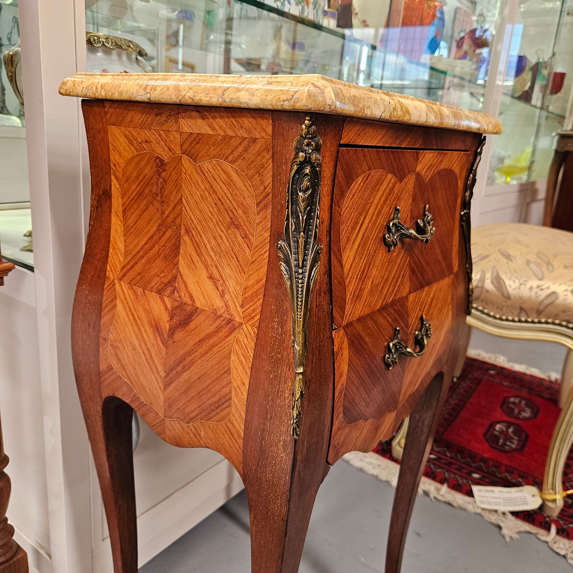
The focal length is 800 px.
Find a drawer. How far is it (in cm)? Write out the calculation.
Position in the image: (371, 373)
Edge pixels: (328, 460), (452, 275)
Size in the image = √((452 - 328)² + (460 - 275)²) = 223 px
Real size ≈ 22.0 cm
Depth = focal length · real size / size in the image = 800 · 22.0 / 223 = 78.9 cm
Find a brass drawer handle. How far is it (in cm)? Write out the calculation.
Position in the image: (405, 349)
Edge pixels: (384, 362), (431, 326)
Size in the image = √((431 - 384)² + (362 - 326)²) = 59 px
Real size ≈ 5.8 cm
Depth = focal length · real size / size in the image = 800 · 5.8 / 59 = 78.6 cm
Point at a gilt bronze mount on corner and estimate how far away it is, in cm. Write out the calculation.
Position in the image: (302, 250)
Edge pixels: (295, 438), (306, 117)
Size in the image = √((306 - 295)² + (438 - 117)²) = 321 px
Real size ≈ 25.7 cm
Depth = focal length · real size / size in the image = 800 · 25.7 / 321 = 64.0 cm
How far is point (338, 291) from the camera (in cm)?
69.1
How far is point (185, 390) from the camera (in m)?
0.749
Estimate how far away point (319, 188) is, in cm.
63.9
